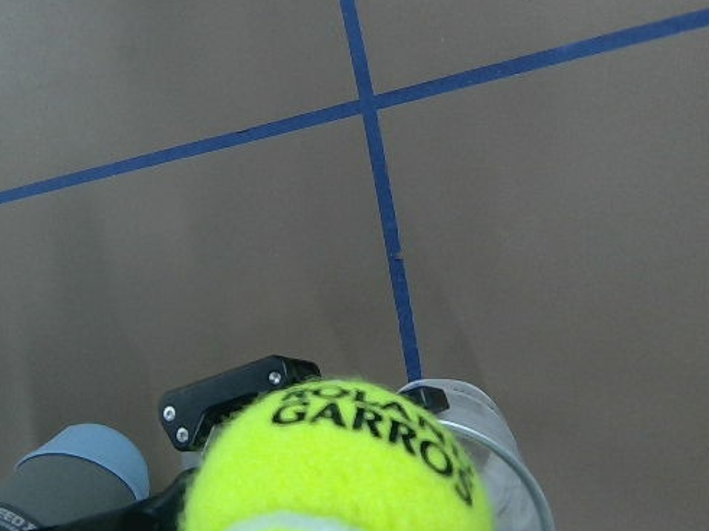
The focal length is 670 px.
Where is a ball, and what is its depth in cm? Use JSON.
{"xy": [329, 469], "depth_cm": 14.2}
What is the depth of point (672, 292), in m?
0.38
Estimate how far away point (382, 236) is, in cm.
44.2
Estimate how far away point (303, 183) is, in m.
0.47
